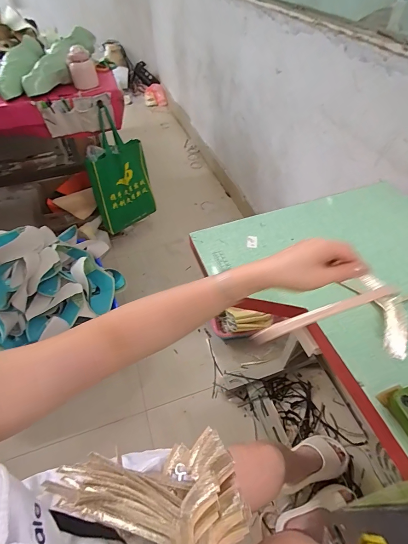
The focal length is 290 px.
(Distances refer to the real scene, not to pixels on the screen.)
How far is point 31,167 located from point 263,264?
247.4 centimetres

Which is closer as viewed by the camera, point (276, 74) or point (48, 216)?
point (276, 74)

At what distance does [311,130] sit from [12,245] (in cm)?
110.9

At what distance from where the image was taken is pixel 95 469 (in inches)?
17.95

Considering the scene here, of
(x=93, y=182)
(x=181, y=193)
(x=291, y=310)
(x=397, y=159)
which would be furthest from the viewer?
(x=181, y=193)

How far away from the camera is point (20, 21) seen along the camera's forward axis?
1.308 metres

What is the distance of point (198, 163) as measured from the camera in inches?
87.34

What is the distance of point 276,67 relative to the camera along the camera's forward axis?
3.711 ft

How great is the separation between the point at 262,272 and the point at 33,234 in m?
0.960

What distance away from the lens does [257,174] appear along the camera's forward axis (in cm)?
159.2

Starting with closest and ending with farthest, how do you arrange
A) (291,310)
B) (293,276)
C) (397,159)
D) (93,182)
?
(293,276)
(291,310)
(397,159)
(93,182)

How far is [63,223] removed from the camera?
1.558 meters

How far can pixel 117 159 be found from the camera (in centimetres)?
130.5

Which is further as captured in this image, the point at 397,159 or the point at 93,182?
the point at 93,182

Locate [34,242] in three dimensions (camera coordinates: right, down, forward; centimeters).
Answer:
(-60.8, -10.6, 102.7)

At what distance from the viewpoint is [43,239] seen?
3.455 ft

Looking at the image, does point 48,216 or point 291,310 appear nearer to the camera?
point 291,310

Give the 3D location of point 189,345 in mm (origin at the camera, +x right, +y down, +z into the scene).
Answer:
(-64, 314, 1270)

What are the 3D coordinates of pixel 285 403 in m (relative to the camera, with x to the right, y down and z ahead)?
(0.300, 0.481, 1.108)

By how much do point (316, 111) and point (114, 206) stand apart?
37.08 inches

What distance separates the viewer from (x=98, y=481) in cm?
44.3

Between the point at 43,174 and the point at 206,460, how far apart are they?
2024 millimetres

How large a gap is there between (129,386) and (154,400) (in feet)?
0.411
